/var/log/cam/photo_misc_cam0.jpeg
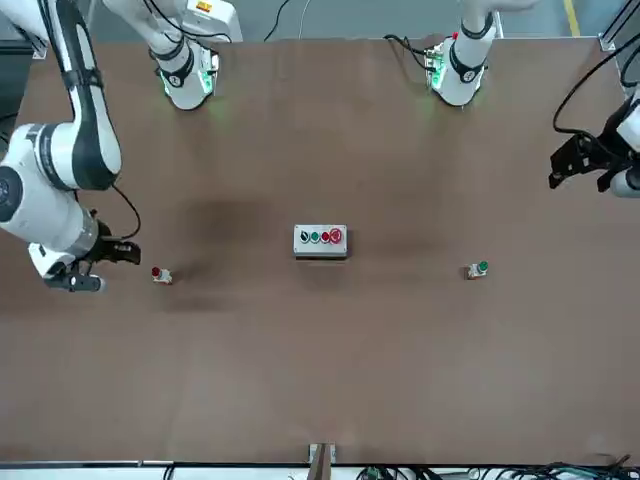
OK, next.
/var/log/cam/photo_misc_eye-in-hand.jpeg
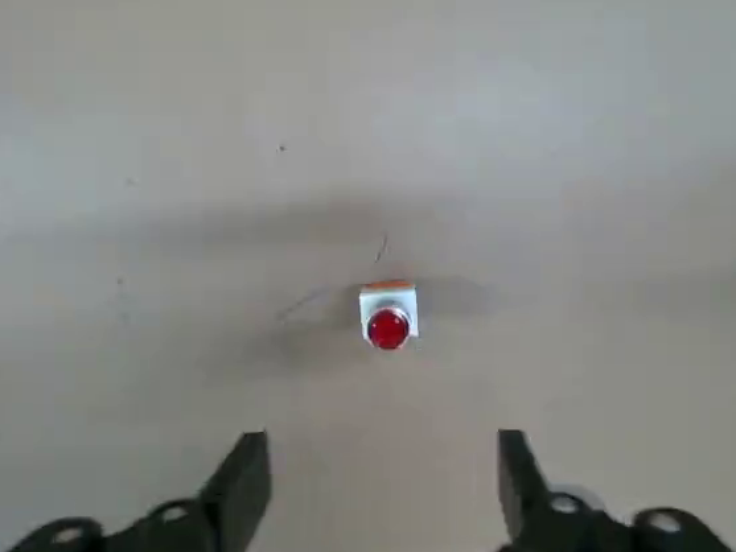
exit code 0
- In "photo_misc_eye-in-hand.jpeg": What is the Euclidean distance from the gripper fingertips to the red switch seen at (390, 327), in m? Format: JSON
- {"estimate_m": 0.148}
